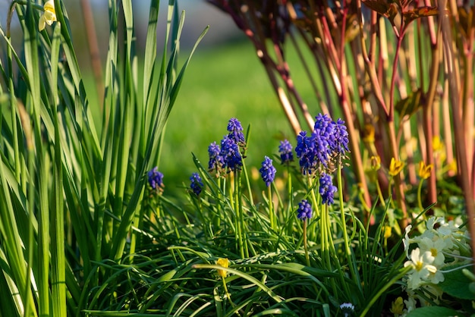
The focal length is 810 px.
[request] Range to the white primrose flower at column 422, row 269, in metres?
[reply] 0.746 m
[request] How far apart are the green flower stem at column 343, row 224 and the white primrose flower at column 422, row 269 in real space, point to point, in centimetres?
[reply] 8.7 cm
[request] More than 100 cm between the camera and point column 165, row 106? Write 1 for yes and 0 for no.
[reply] 0
